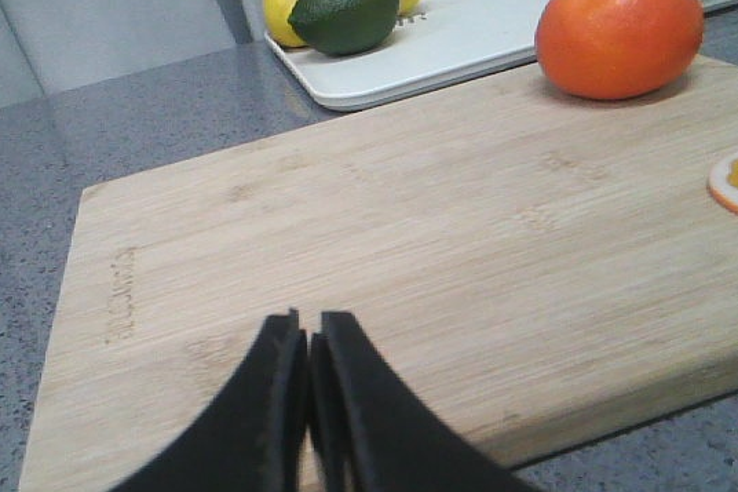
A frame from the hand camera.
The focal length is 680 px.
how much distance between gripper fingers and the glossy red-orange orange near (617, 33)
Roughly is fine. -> about 0.25 metres
